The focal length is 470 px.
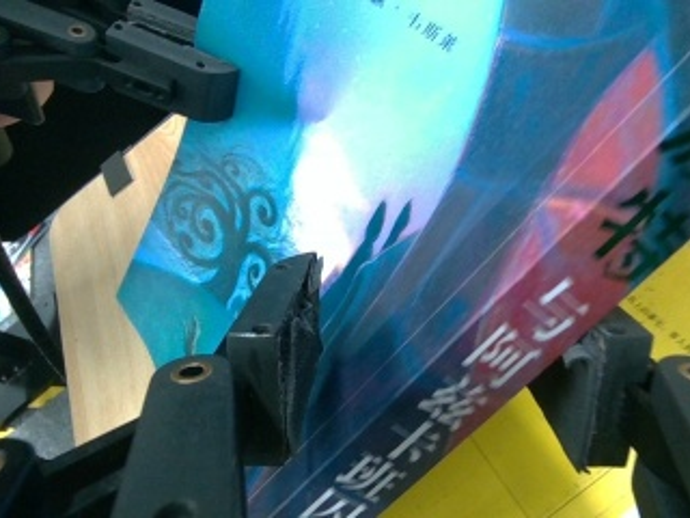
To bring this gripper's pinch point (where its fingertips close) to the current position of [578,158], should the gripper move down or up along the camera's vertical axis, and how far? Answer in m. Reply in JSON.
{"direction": "up", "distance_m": 0.025}

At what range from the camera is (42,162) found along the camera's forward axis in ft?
4.21

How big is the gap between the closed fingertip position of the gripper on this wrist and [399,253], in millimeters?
9

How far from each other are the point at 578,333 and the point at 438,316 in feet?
0.10

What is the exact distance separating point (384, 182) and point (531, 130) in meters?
0.04

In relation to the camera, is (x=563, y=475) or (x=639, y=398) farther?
(x=563, y=475)

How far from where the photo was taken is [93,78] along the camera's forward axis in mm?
158

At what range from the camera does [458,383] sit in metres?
0.10

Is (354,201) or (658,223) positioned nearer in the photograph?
(658,223)

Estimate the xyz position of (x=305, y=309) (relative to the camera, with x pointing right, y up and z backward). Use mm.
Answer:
(-7, -9, -88)

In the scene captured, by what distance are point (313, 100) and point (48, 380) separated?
1394 millimetres

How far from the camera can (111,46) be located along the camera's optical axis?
0.497 ft

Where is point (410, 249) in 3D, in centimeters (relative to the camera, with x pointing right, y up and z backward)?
(1.6, 0.2, -11.2)

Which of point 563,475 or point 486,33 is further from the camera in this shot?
point 563,475

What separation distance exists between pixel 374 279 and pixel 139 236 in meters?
0.26

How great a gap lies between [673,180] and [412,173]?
0.06 meters

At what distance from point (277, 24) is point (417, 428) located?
0.13 meters

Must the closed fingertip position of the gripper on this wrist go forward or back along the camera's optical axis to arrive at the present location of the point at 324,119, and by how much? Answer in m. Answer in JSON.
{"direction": "forward", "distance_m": 0.032}

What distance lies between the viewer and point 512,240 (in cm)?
9.0

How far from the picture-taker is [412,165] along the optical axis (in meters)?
0.12

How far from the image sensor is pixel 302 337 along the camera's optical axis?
0.08 metres

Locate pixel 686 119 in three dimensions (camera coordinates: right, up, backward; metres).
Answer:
(0.056, 0.023, -0.072)

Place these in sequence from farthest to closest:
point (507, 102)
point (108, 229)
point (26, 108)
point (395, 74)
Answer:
point (108, 229) → point (26, 108) → point (395, 74) → point (507, 102)

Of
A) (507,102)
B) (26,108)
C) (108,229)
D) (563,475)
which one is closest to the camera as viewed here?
(507,102)

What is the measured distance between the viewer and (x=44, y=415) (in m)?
1.25

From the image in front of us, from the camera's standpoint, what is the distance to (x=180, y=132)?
0.37m

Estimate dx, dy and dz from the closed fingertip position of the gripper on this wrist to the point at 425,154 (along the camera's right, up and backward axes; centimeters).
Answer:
(0.3, 3.2, -0.2)
